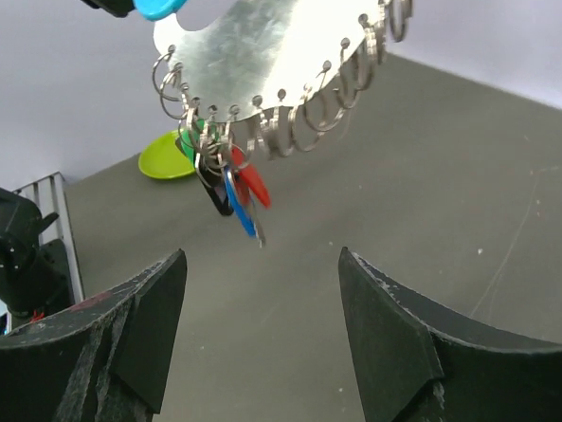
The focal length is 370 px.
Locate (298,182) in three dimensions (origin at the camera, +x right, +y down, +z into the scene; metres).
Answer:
(0.024, -0.041, 0.539)

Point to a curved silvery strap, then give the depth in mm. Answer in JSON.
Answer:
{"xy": [253, 45], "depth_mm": 138}

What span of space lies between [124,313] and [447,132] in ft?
1.895

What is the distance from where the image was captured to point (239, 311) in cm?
39.8

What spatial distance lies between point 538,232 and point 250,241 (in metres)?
0.325

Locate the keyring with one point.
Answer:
(194, 120)

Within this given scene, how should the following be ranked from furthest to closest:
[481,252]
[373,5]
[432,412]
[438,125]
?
[438,125] > [481,252] > [373,5] > [432,412]

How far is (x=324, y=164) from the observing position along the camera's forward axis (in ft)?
1.832

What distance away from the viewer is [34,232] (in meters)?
0.398

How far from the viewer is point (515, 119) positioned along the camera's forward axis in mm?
560

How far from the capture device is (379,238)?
438 millimetres

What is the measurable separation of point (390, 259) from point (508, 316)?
0.120 m

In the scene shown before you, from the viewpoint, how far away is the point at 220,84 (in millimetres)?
143

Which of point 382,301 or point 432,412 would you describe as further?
point 382,301

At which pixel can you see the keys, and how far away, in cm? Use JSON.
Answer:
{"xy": [236, 189], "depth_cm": 16.8}

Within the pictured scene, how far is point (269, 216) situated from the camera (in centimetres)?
49.8

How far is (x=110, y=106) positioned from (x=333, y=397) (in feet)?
2.000

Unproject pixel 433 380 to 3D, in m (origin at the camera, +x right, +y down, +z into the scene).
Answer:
(0.027, 0.030, 0.065)

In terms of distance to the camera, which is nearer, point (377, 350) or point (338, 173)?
point (377, 350)

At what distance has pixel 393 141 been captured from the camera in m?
0.570
